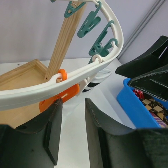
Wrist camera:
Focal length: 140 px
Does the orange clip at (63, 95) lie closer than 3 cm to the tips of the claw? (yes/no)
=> Yes.
